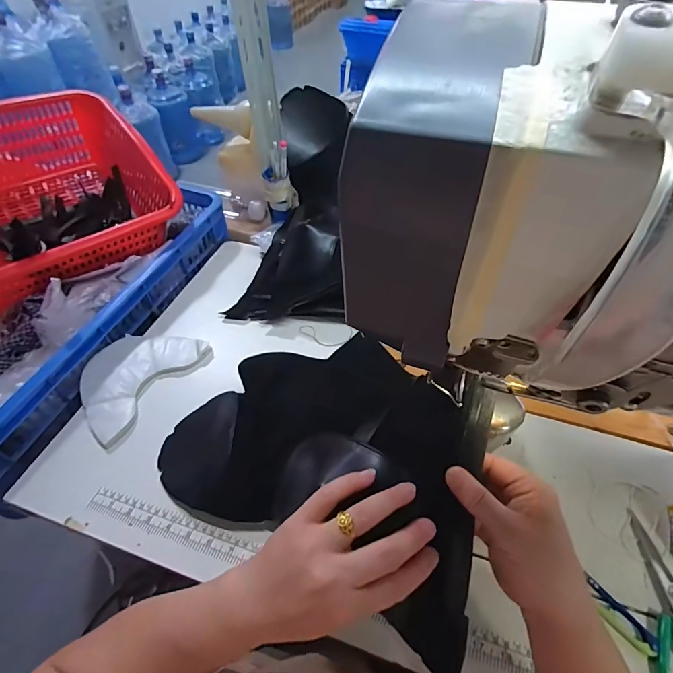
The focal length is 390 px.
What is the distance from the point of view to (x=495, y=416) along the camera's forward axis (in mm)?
311

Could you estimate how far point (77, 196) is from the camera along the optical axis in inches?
29.81

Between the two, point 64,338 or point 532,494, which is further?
point 64,338

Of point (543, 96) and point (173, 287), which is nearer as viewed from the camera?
point (543, 96)

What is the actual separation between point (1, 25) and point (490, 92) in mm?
2212

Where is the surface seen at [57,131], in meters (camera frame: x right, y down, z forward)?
(-0.522, -0.383, 0.734)

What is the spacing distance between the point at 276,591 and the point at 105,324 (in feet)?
1.532

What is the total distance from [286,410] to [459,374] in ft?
0.659

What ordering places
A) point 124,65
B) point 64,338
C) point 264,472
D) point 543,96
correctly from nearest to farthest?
point 543,96, point 264,472, point 64,338, point 124,65

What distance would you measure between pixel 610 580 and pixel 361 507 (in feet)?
1.074

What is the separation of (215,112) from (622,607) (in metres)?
0.975

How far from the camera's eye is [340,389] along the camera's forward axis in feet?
1.260

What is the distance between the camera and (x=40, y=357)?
54.4cm

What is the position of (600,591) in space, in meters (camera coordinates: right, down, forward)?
(0.262, 0.253, 0.386)

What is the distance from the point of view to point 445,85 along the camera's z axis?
0.125 m

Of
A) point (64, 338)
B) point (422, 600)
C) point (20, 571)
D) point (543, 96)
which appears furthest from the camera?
point (20, 571)

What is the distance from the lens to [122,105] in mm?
1950

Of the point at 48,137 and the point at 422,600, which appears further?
the point at 48,137

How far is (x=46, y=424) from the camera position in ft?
1.729

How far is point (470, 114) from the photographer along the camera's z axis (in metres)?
0.122

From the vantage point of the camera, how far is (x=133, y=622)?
1.007 ft

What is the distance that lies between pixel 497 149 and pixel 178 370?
535 mm

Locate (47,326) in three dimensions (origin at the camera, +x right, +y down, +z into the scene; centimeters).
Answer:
(-40.1, -1.3, 54.4)
